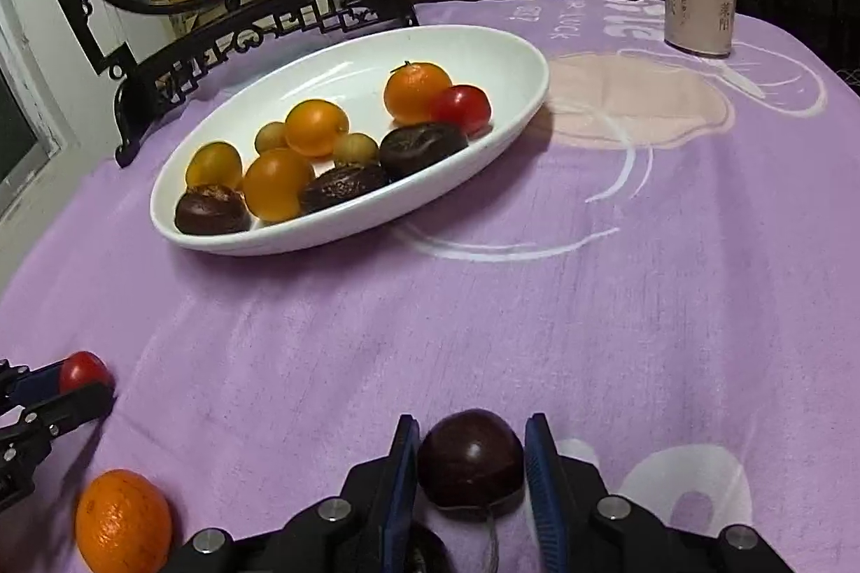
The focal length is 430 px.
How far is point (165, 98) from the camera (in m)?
0.39
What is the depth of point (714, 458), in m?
0.11
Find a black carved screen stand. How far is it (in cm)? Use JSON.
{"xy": [153, 66], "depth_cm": 34.5}
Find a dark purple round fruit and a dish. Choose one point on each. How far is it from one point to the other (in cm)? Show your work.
Dark purple round fruit: at (471, 464), depth ≈ 10.6 cm
Dish: at (503, 48), depth ≈ 24.7 cm
Gap across the image ≈ 21.9 cm
Depth gap = 24.7 - 10.6 = 14.1 cm
Total distance = √(gap across the image² + depth gap²) = √(21.9² + 14.1²) = 26.0 cm
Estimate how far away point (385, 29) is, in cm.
41.3
